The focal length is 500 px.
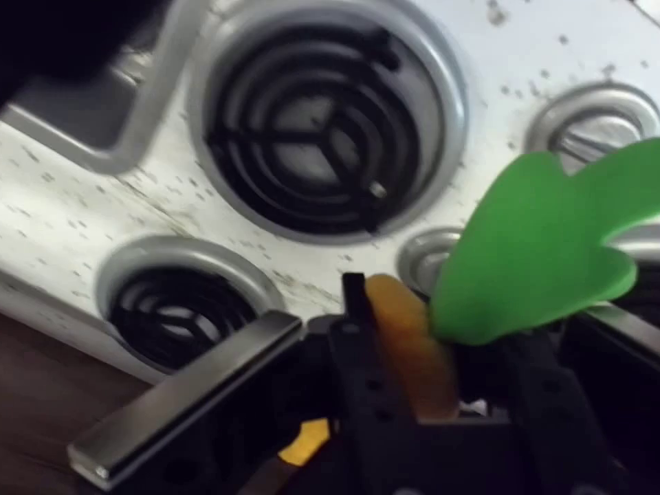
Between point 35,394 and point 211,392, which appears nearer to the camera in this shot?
point 211,392

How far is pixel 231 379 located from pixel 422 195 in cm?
17.9

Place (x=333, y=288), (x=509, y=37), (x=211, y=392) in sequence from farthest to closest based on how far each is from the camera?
(x=333, y=288), (x=509, y=37), (x=211, y=392)

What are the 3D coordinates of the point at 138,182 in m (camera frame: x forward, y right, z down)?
(0.289, -0.112, -0.038)

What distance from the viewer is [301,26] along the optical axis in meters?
0.222

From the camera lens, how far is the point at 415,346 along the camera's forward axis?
0.422ft

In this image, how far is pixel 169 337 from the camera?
0.343 meters

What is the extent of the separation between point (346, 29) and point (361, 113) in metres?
0.038

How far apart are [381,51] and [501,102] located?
59 millimetres

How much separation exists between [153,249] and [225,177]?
0.264 feet

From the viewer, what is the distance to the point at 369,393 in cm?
9.4

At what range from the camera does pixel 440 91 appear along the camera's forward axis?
23.0 centimetres

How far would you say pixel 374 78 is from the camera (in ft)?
0.755

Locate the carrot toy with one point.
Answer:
(513,272)

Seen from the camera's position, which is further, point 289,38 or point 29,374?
point 29,374

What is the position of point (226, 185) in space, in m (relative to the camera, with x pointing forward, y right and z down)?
(0.271, -0.056, -0.034)

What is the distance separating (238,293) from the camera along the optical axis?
0.314m

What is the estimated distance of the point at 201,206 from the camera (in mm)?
295
